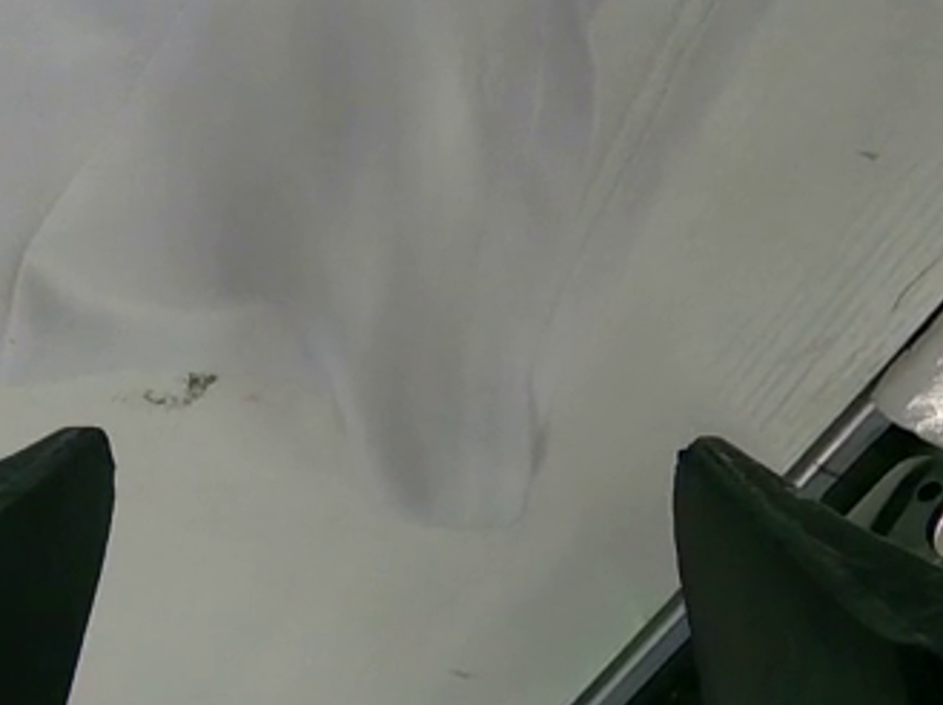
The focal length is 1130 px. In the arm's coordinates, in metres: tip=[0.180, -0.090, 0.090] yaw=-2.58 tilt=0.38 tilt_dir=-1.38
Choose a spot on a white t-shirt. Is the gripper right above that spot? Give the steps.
White t-shirt: at (411, 141)
Spot straight below the gripper: (340, 216)
Error right in the picture ~ 0.014 m
Error up in the picture ~ 0.015 m
Picture right, in the arm's axes = (cos(yaw), sin(yaw)) = (cos(-2.58), sin(-2.58)) = (-0.846, -0.533)
Picture up, in the arm's axes = (-sin(yaw), cos(yaw)) = (0.533, -0.846)
Move = error right * picture right + error up * picture up = 0.014 * (-0.846, -0.533) + 0.015 * (0.533, -0.846) = (-0.004, -0.020) m
Goal = tip + move = (0.180, -0.090) + (-0.004, -0.020) = (0.176, -0.110) m
Length of the move = sqrt((-0.004)**2 + (-0.020)**2) = 0.02040 m
Lined up (within 0.02 m)? 0.02040 >= 0.02, so no
